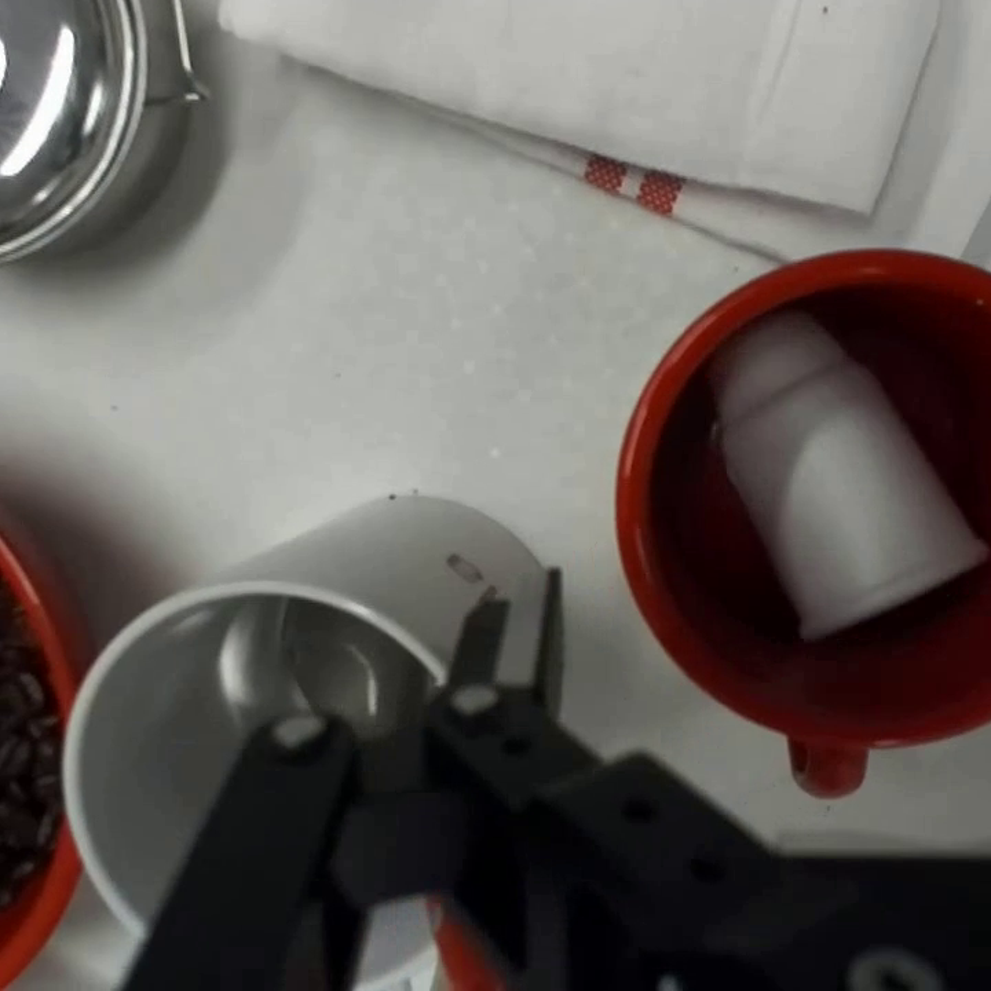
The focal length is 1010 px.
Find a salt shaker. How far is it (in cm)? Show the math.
Position in the image: (844, 482)
Edge pixels: (743, 506), (904, 425)
Span in the image = √((904 − 743)² + (506 − 425)²) = 180 px
Physical span ≈ 3.9 cm
Depth = focal length × physical span ÷ span in the image = 1010 × 3.9 ÷ 180 = 21.9 cm
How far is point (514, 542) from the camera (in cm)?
26.5
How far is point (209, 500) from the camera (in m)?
0.278
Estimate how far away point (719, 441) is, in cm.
25.1
